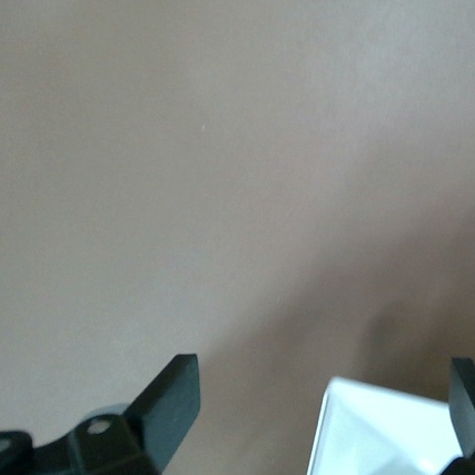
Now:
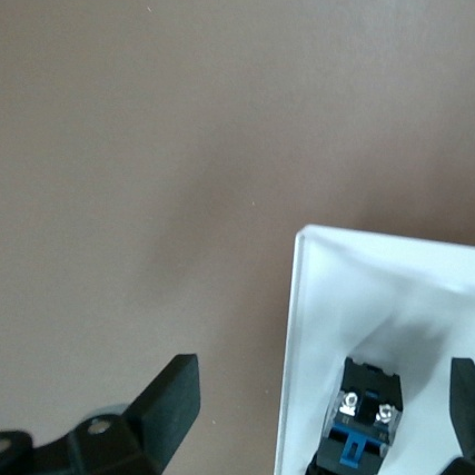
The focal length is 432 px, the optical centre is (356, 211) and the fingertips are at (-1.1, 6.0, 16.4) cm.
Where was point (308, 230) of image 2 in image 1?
[333, 390]
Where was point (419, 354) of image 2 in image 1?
out of view
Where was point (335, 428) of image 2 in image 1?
out of view
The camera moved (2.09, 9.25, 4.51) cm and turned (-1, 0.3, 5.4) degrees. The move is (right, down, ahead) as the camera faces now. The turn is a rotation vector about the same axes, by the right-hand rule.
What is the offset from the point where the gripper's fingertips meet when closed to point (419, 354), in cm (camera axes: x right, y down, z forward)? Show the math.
Match in image 1: out of view, so can't triangulate
Depth ≈ 20.0 cm
Right of the camera = (x − centre x) × depth ÷ focal length = (419 − 356) × 20.0 ÷ 432 = 2.9 cm
Down from the camera = (y − centre y) × depth ÷ focal length = (354 − 211) × 20.0 ÷ 432 = 6.6 cm
Offset = (right, down, depth) − fingertips = (2.9, 6.6, 20.0) − (-1.1, 6.0, 16.4) = (4.0, 0.6, 3.6) cm
Between the fingers? no
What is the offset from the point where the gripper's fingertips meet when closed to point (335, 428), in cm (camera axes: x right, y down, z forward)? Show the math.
Match in image 1: out of view, so can't triangulate
Depth ≈ 19.0 cm
Right of the camera = (x − centre x) × depth ÷ focal length = (335 − 356) × 19.0 ÷ 432 = -0.9 cm
Down from the camera = (y − centre y) × depth ÷ focal length = (428 − 211) × 19.0 ÷ 432 = 9.5 cm
Offset = (right, down, depth) − fingertips = (-0.9, 9.5, 19.0) − (-1.1, 6.0, 16.4) = (0.2, 3.5, 2.6) cm
Between the fingers? no
